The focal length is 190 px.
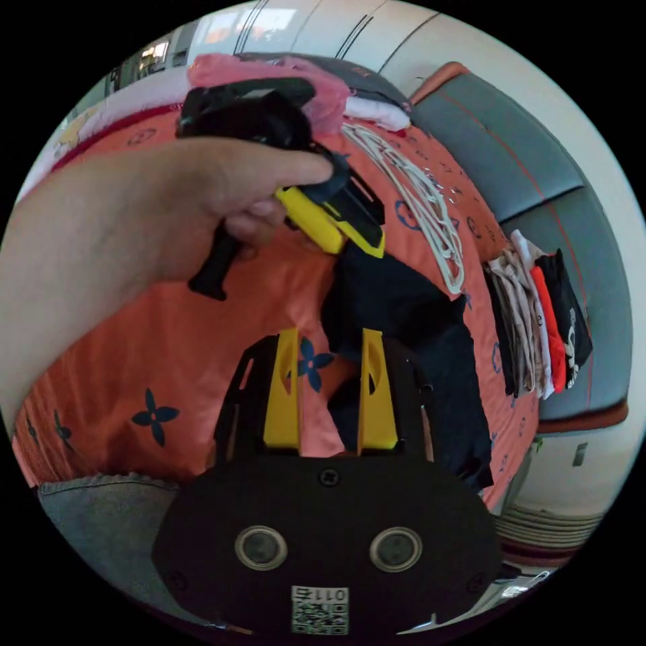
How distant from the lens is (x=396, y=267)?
0.25 m

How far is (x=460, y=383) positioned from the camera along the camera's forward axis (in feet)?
0.86

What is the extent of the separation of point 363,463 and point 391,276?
0.798 ft

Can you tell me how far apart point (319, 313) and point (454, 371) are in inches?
9.37

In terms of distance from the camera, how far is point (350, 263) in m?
0.23

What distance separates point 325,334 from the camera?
0.688 ft

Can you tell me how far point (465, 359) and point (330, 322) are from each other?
0.25 m

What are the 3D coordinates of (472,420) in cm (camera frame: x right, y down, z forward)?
(27.0, 16.8, 25.9)

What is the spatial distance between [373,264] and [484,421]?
0.37 metres

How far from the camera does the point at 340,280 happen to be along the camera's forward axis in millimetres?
223

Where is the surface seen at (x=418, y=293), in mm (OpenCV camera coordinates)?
(140, -53, 257)

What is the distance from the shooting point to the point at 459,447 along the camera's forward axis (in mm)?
243

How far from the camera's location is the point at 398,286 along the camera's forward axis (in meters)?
0.25

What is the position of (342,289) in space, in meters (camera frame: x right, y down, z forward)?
(0.021, -0.047, 0.220)

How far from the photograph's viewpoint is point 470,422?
257mm

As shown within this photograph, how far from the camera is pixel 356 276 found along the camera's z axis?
0.750ft
